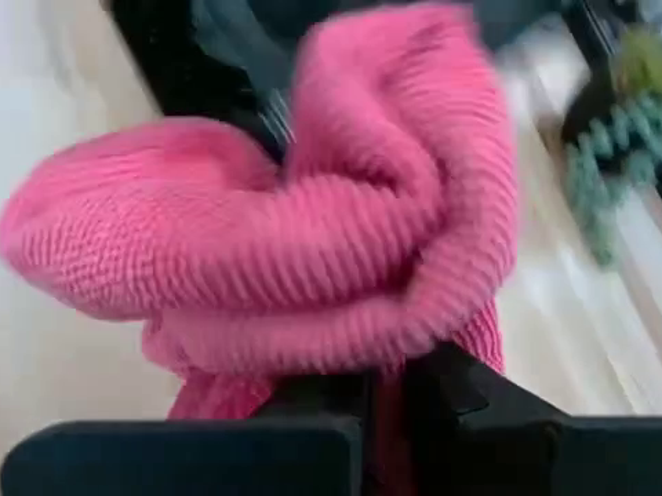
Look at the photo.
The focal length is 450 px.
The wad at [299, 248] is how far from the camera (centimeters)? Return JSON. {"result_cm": 7.8}
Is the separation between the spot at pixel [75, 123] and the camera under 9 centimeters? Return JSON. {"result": false}
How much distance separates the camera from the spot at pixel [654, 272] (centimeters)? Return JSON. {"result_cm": 37.3}
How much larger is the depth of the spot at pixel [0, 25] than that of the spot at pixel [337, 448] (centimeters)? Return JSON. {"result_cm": 15.9}
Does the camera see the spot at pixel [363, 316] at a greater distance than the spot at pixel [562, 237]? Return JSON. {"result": false}
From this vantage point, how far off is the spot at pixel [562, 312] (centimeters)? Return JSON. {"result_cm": 29.7}
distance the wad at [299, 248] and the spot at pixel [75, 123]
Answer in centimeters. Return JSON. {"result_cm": 16.4}
